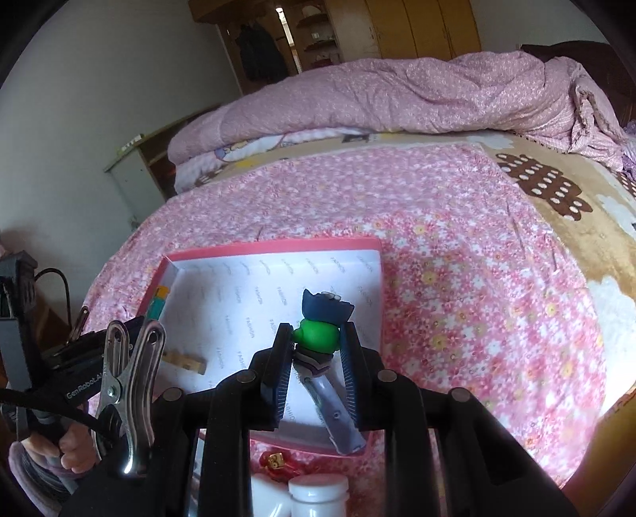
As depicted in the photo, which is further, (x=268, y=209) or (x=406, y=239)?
(x=268, y=209)

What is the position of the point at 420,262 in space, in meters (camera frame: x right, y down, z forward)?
(0.097, -0.005, 0.218)

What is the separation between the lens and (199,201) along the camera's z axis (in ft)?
1.682

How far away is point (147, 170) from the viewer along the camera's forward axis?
107.9 cm

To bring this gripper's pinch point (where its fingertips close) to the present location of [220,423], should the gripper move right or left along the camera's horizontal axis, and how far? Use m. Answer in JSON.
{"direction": "left", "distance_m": 0.028}

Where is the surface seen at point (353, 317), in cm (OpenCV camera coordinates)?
(3.0, 4.2, 20.4)

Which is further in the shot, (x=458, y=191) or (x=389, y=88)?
(x=389, y=88)

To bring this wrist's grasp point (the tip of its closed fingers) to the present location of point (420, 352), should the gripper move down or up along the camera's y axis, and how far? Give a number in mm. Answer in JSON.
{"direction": "down", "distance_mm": 30}

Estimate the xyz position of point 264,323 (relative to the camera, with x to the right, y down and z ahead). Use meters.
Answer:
(-0.051, 0.053, 0.224)

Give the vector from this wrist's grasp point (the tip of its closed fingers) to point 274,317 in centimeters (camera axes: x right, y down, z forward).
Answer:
(-4.2, 1.1, 9.5)

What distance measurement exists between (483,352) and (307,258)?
0.184 meters

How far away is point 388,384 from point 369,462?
4.73 inches

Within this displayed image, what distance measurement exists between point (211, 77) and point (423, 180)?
2.986m

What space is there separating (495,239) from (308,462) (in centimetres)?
28.3

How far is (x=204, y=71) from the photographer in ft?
6.111

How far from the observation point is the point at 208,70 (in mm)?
1919

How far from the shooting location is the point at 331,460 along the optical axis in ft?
0.463

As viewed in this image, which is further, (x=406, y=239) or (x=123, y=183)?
(x=123, y=183)

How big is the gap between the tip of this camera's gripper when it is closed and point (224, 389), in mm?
68

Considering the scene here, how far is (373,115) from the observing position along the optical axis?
0.565 meters

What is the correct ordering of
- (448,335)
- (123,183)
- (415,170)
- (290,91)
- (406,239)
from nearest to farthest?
(448,335), (406,239), (415,170), (290,91), (123,183)

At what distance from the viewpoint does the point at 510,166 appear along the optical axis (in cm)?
35.1

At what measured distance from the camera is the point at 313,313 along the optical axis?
118mm

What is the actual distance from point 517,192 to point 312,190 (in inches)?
13.41

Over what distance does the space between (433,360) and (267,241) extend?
0.189m

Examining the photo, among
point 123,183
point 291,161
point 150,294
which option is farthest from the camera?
point 123,183

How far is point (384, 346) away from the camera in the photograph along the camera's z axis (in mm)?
184
